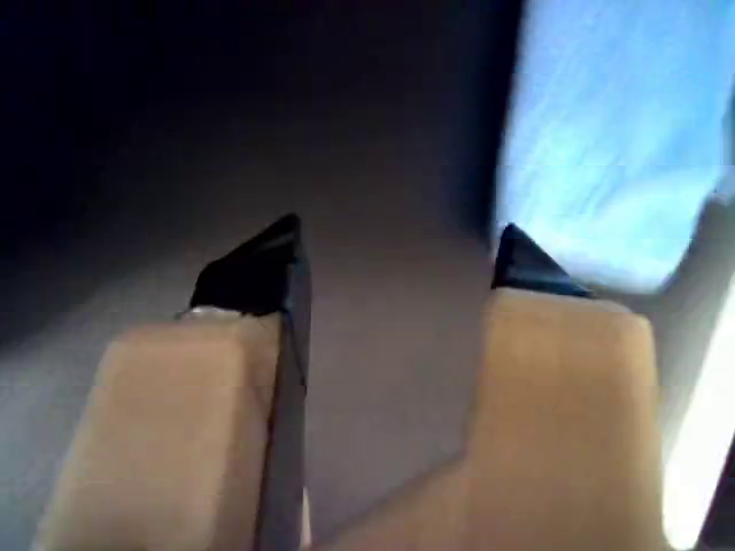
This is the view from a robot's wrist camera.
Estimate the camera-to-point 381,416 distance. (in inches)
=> 9.1 inches
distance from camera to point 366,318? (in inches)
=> 8.5 inches
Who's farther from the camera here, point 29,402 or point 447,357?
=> point 447,357
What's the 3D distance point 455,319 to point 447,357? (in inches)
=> 0.6 inches
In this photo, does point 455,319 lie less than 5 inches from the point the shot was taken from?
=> no
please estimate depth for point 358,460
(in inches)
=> 9.0 inches
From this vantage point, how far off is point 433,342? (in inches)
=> 9.4 inches
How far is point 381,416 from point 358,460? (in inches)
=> 0.8 inches
